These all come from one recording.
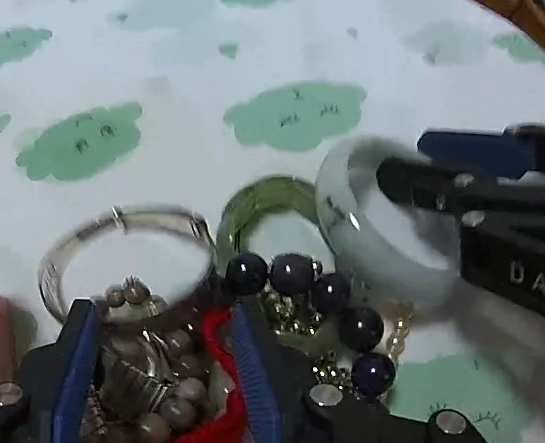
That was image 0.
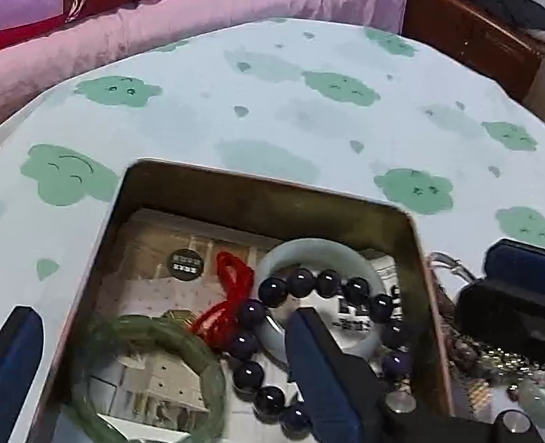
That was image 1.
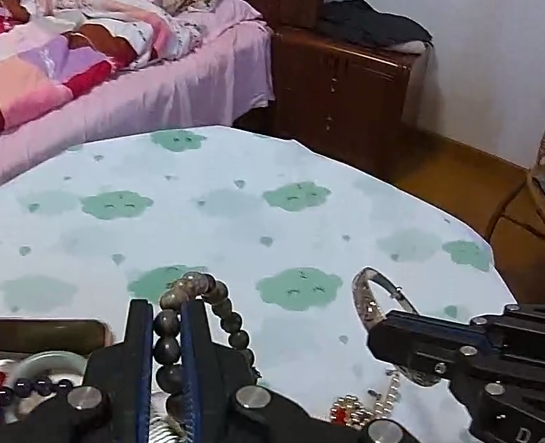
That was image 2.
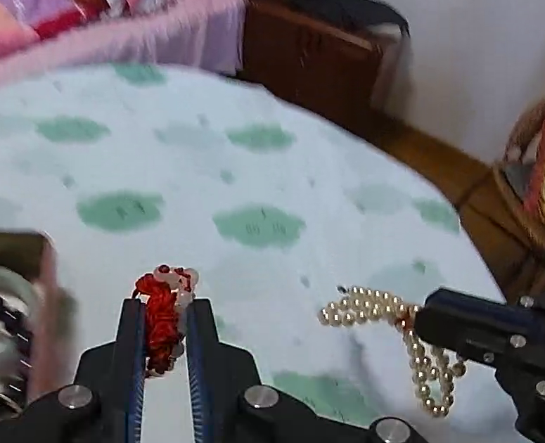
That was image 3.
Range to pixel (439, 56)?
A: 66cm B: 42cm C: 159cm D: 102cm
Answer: C
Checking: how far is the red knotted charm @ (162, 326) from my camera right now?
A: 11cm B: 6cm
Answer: A
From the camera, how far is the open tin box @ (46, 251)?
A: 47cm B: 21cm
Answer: B
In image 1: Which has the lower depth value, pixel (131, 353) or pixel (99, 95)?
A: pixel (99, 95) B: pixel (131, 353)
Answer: B
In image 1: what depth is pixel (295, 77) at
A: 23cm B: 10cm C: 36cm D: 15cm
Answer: C
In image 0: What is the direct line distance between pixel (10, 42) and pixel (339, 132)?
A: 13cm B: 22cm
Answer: B
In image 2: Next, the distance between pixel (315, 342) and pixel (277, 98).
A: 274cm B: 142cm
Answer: B
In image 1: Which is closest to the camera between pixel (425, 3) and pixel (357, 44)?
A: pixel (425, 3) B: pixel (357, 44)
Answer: B
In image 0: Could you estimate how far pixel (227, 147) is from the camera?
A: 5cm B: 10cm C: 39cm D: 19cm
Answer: D
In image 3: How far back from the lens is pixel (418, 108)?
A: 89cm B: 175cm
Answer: B
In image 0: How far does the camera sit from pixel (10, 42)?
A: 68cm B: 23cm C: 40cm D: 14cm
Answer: B
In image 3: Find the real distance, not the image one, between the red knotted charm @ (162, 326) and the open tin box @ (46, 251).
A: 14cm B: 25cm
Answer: A
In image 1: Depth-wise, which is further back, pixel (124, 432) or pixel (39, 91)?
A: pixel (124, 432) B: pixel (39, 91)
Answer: B
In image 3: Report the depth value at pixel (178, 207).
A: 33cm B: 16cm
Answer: A
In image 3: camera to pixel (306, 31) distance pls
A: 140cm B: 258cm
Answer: A
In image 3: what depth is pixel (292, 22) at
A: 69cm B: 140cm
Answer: B
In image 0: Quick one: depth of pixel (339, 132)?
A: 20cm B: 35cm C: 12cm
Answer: A
